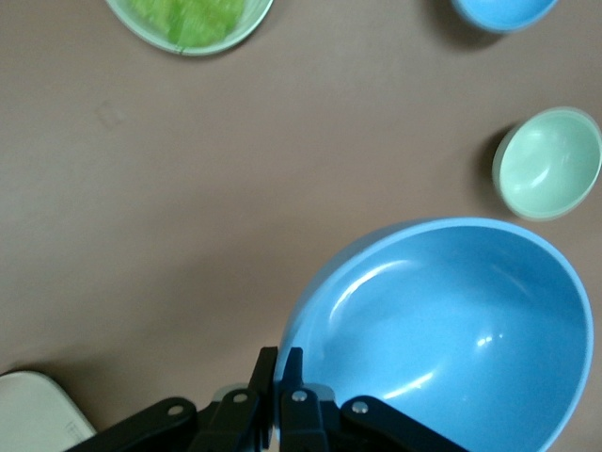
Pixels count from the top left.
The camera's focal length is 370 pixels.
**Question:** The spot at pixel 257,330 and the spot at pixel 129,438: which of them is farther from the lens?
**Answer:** the spot at pixel 257,330

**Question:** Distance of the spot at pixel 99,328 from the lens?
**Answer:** 52.2 centimeters

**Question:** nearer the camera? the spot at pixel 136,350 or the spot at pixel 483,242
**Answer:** the spot at pixel 483,242

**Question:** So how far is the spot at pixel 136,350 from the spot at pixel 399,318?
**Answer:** 47.6 centimeters

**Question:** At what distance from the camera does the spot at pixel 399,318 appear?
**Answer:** 19.3 centimeters

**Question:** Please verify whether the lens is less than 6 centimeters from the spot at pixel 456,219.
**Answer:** no

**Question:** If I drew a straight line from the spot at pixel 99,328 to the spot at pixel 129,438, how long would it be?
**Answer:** 50.0 centimeters

